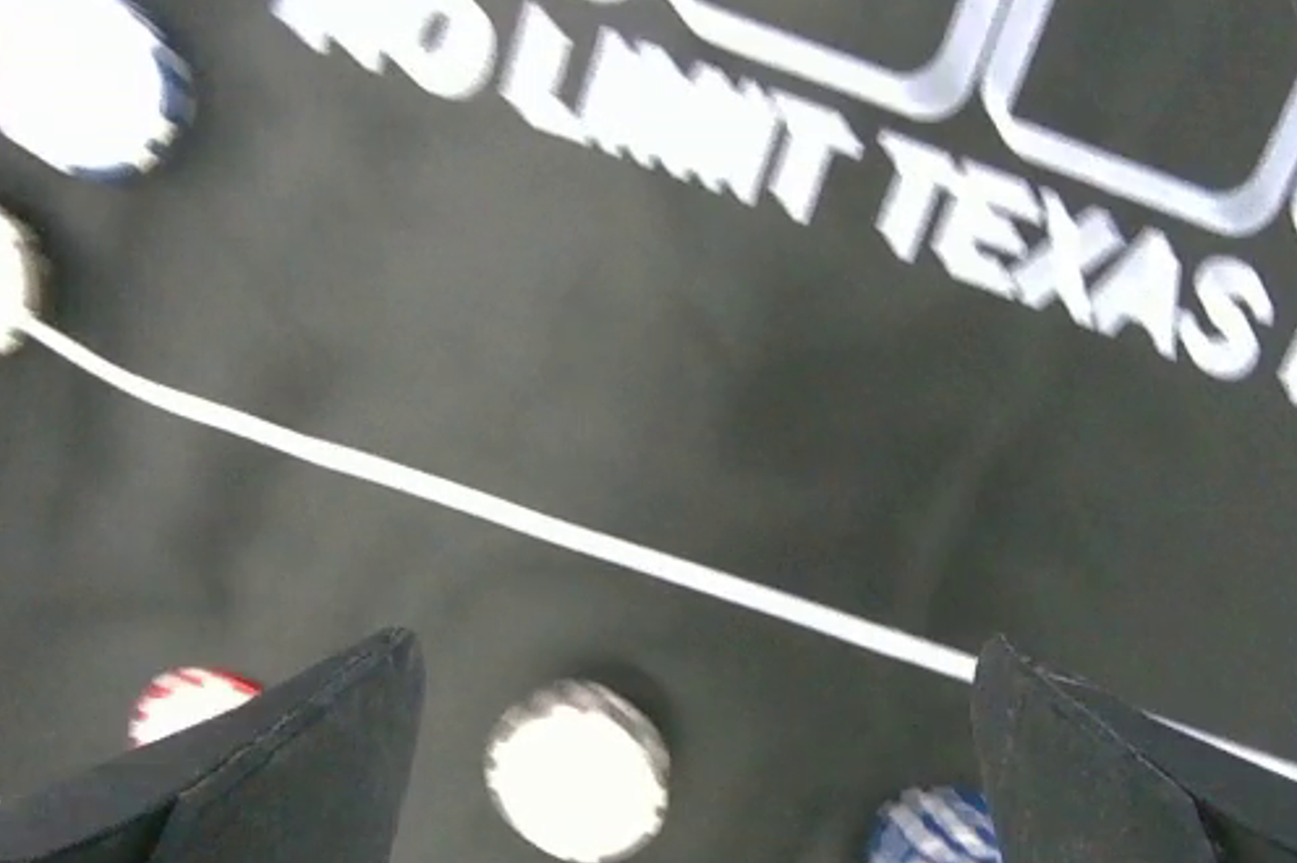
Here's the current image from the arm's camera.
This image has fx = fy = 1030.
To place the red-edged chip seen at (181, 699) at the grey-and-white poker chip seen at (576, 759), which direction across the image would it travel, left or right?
right

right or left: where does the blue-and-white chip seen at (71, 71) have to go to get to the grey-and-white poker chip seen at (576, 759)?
right

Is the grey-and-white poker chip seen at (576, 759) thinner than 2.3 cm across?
no

